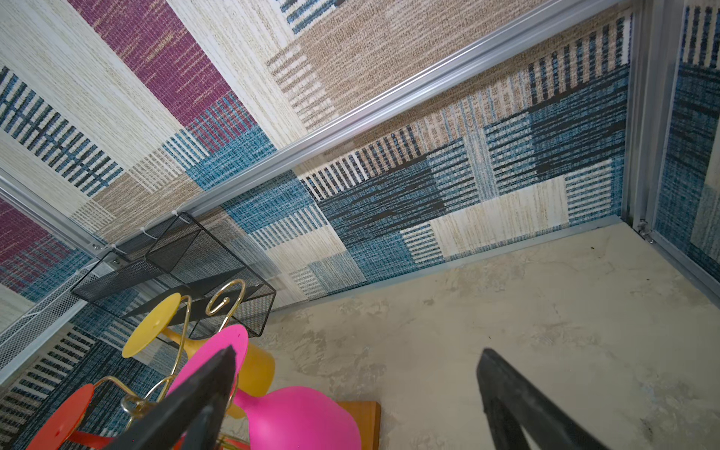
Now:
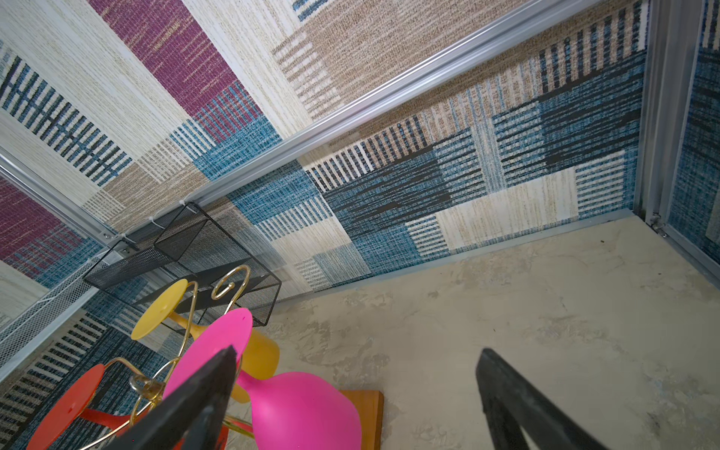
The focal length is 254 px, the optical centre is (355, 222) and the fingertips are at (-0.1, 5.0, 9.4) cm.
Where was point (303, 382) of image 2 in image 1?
[300, 396]
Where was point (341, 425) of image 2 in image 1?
[338, 442]
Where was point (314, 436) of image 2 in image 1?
out of view
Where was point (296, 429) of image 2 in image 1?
[294, 444]
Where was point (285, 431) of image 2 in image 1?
[283, 446]
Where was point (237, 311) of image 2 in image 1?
[232, 328]
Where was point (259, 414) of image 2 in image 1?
[256, 432]
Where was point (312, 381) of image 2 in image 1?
[309, 394]
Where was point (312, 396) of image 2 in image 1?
[309, 409]
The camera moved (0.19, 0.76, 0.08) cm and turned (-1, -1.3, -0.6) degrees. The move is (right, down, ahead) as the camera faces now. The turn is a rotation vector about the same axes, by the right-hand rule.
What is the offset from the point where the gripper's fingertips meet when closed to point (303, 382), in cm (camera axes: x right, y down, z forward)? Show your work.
Same point in image 1: (300, 396)
Lens distortion: small
Corrected for the turn = (300, 396) rotated by (1, 1.3, 0.6) degrees = (305, 388)
Disparity in y = 388 − 382 = 6 px, too small to triangulate
Estimated depth ≈ 23.2 cm
Right of the camera ≈ -4.8 cm
Down from the camera ≈ 13.7 cm
From the fingertips = (right, down, depth) − fingertips = (-4.8, 13.7, 23.2) − (-0.1, 5.0, 9.4) = (-4.7, 8.7, 13.8) cm
If I closed now, would that point be between the fingertips? no
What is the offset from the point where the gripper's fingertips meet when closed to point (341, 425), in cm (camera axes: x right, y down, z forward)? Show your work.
Same point in image 1: (338, 442)
Lens distortion: small
Corrected for the turn = (338, 442) rotated by (1, 1.3, 0.6) degrees = (342, 434)
Disparity in y = 434 − 425 = 9 px, too small to triangulate
Estimated depth ≈ 22.2 cm
Right of the camera ≈ -1.3 cm
Down from the camera ≈ 16.7 cm
From the fingertips = (right, down, depth) − fingertips = (-1.3, 16.7, 22.2) − (-0.1, 5.0, 9.4) = (-1.2, 11.7, 12.8) cm
If I closed now, would that point be between the fingertips? no
